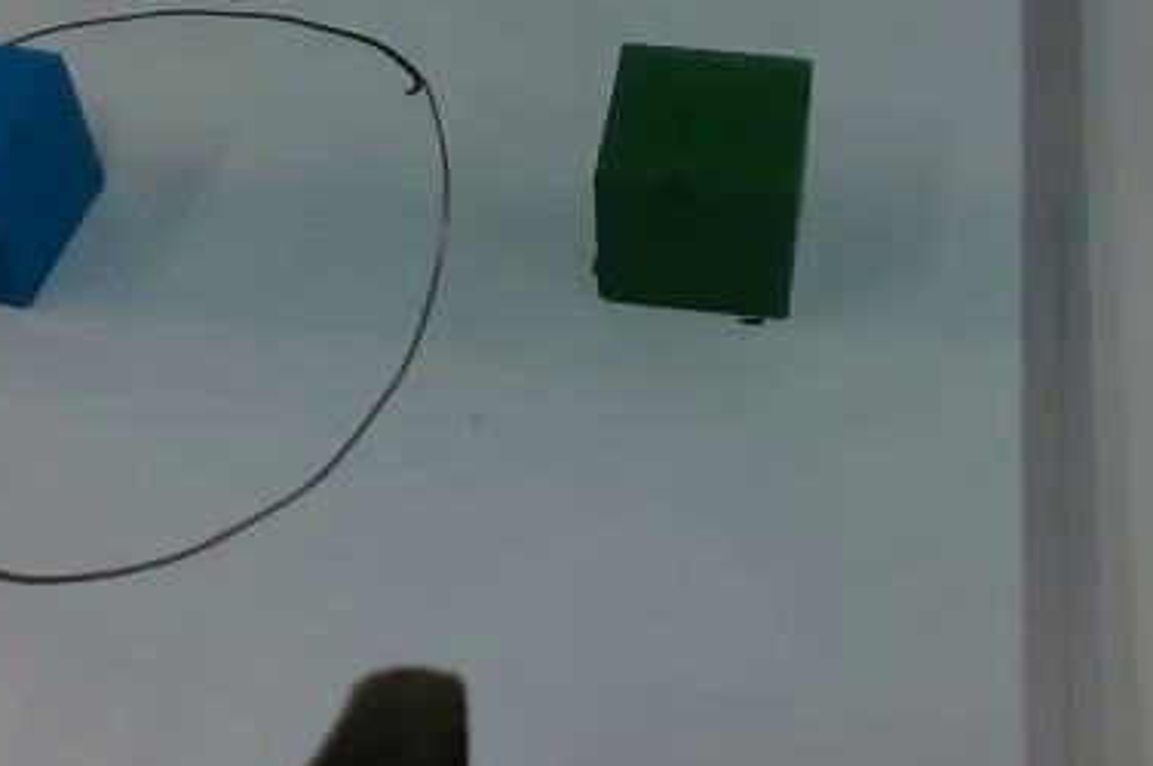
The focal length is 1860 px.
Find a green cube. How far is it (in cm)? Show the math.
Position in the image: (703, 157)
Endpoints: (686, 307), (712, 54)
Size in pixels = sqrt((712 - 686)**2 + (307 - 54)**2) = 254 px
True size ~ 6.5 cm
Depth = focal length * true size / size in pixels = 1860 * 6.5 / 254 = 47.6 cm
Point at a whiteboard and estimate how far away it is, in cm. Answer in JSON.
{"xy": [737, 571], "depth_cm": 43.1}
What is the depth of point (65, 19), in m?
0.58
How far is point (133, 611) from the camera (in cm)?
43.7
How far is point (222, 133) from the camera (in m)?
0.54
